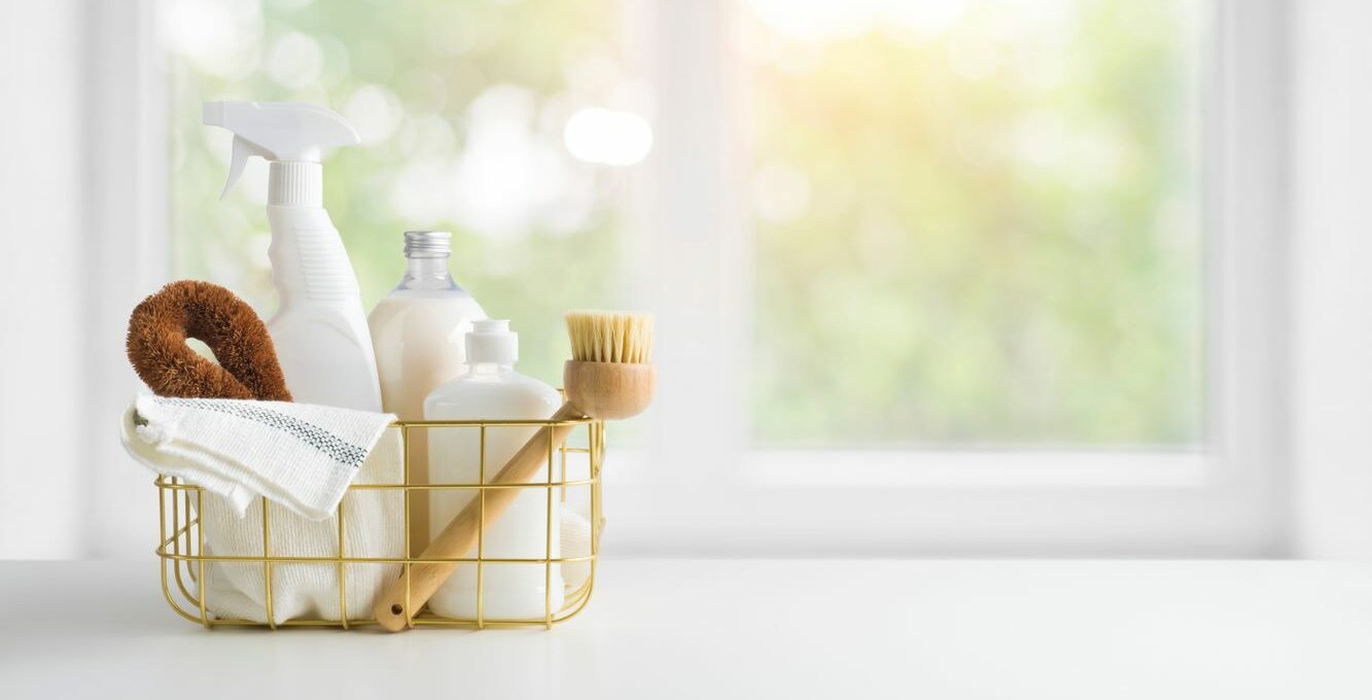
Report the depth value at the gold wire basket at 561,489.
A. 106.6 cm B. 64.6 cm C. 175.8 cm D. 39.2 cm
A
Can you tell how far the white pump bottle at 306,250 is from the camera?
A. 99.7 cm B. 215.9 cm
A
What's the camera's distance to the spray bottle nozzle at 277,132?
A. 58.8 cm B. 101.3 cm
B
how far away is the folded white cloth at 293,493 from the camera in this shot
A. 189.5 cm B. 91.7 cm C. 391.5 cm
B
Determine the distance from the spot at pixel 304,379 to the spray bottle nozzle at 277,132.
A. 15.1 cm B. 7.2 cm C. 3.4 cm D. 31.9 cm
A
